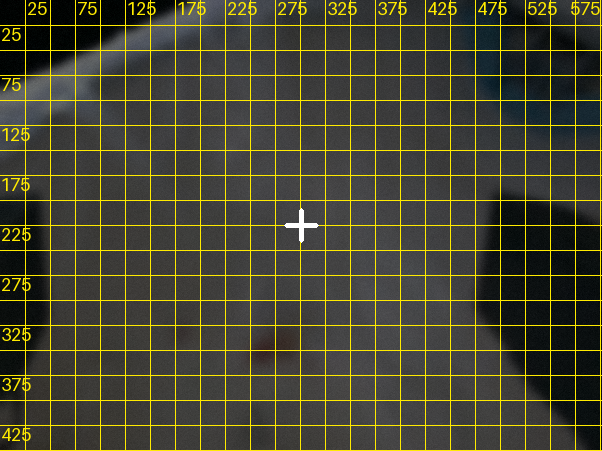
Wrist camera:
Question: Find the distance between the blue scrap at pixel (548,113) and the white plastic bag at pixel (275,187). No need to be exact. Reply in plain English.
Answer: It's about 12 cm.

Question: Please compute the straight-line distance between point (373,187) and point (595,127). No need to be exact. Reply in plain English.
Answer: Straight line: 9 cm.

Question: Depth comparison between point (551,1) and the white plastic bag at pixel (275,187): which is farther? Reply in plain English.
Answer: That would be the white plastic bag at pixel (275,187).

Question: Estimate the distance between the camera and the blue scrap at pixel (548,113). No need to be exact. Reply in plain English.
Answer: Roughly 18 cm from the viewpoint.

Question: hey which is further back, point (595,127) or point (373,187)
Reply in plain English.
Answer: Point (373,187) is the farther one.

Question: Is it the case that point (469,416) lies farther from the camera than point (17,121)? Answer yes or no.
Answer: Yes

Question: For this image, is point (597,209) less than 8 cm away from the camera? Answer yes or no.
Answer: No

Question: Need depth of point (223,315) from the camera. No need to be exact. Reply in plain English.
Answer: I'd estimate 31 cm.

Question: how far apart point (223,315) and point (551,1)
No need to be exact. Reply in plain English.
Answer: Around 21 cm.

